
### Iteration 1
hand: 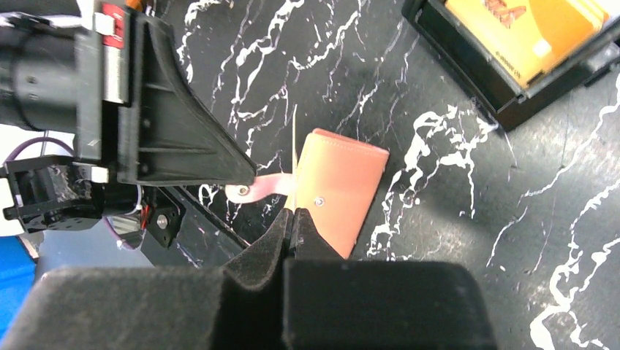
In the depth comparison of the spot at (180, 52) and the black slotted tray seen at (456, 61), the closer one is the black slotted tray seen at (456, 61).

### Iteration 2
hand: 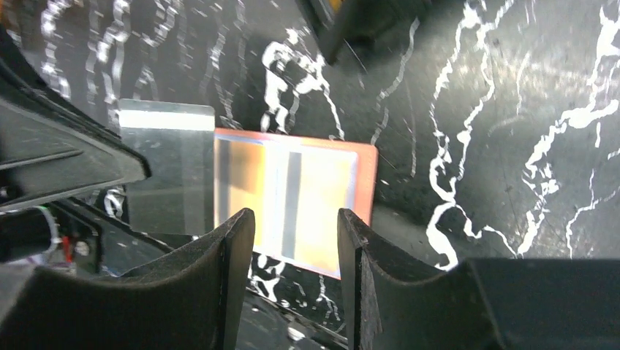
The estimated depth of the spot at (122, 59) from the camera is 32.3 centimeters.
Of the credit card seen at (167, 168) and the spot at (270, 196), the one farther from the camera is the spot at (270, 196).
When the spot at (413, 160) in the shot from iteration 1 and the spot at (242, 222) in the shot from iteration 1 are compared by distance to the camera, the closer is the spot at (413, 160) in the shot from iteration 1.
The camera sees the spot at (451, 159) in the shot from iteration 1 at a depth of 25.4 centimeters.
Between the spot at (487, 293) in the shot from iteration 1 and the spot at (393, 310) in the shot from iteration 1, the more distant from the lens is the spot at (487, 293) in the shot from iteration 1.
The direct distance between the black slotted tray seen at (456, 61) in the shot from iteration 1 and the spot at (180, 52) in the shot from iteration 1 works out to 34.0 centimeters.
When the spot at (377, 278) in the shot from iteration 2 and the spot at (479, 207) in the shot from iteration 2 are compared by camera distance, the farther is the spot at (479, 207) in the shot from iteration 2.
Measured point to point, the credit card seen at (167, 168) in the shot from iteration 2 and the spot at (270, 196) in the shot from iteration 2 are 8.6 centimeters apart.
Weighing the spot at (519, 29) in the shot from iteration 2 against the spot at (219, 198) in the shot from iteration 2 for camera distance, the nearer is the spot at (519, 29) in the shot from iteration 2.
